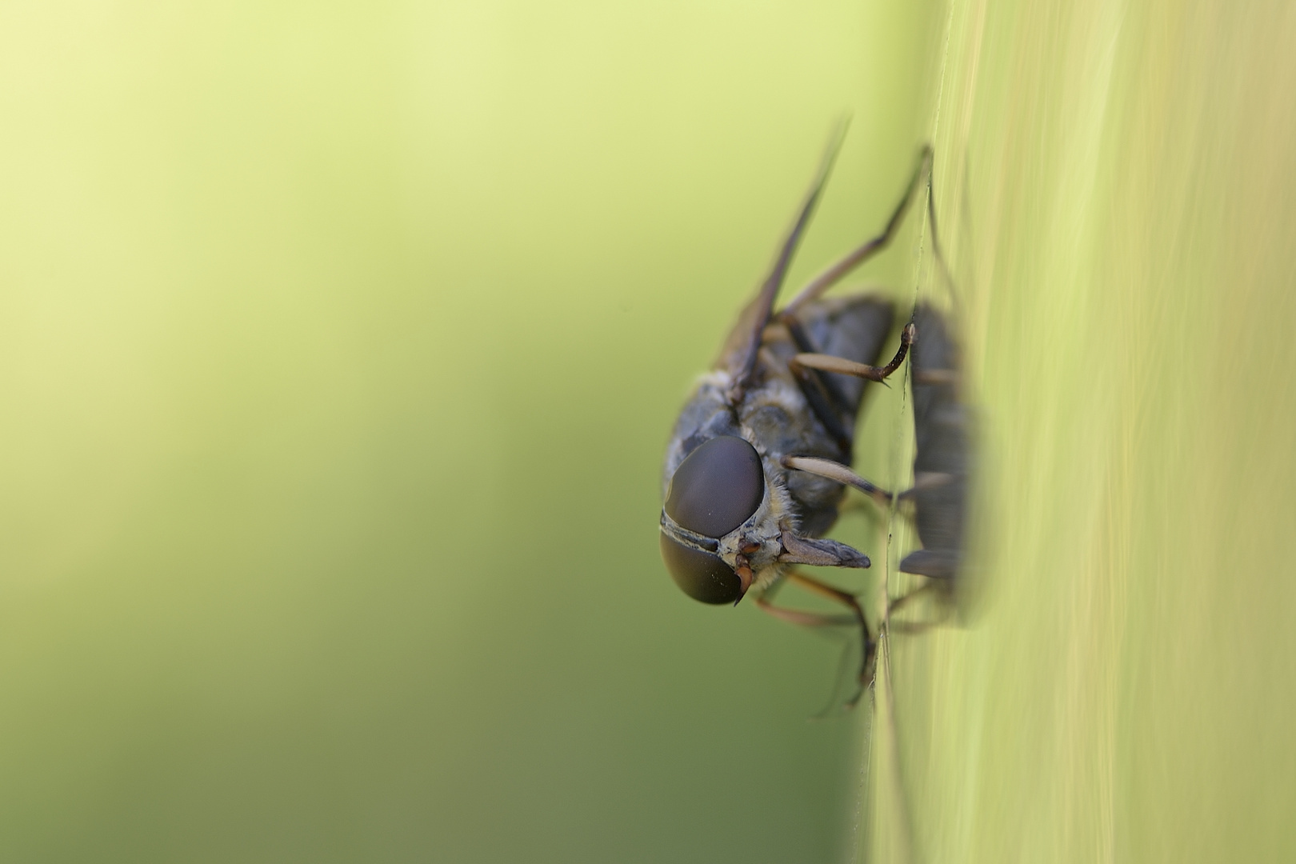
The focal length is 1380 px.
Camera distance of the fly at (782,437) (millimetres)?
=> About 49 millimetres
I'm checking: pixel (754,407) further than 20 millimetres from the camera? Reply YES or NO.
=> YES
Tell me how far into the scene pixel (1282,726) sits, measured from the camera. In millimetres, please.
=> About 19 millimetres
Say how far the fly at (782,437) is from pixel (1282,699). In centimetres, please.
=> About 3 centimetres
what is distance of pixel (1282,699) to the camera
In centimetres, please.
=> About 2 centimetres
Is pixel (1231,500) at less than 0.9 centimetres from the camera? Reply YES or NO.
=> NO
